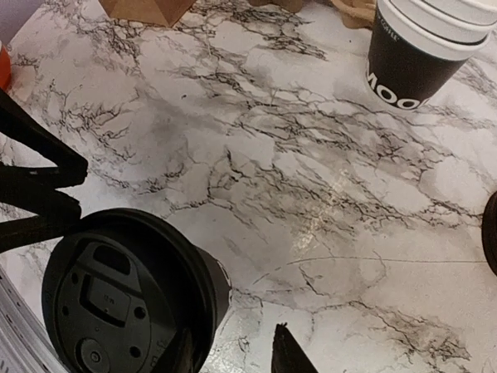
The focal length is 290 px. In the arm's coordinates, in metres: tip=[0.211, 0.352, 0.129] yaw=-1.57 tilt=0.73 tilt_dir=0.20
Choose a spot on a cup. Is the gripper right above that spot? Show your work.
Cup: pixel (411, 61)
Where the gripper would land: (258, 304)
Gap right in the picture ~ 0.117 m
Gap up in the picture ~ 0.151 m
Picture right, in the arm's axes = (cos(yaw), sin(yaw)) = (cos(-1.57), sin(-1.57)) = (0.001, -1.000)
Picture up, in the arm's axes = (-sin(yaw), cos(yaw)) = (1.000, 0.001)
Move = gap right * picture right + gap up * picture up = 0.117 * (0.001, -1.000) + 0.151 * (1.000, 0.001) = (0.151, -0.117) m
Goal = tip + move = (0.211, 0.352) + (0.151, -0.117) = (0.362, 0.235) m
Length of the move = sqrt(0.151**2 + (-0.117)**2) = 0.191 m
Lined up (within 0.02 m)? 0.191 >= 0.02, so no
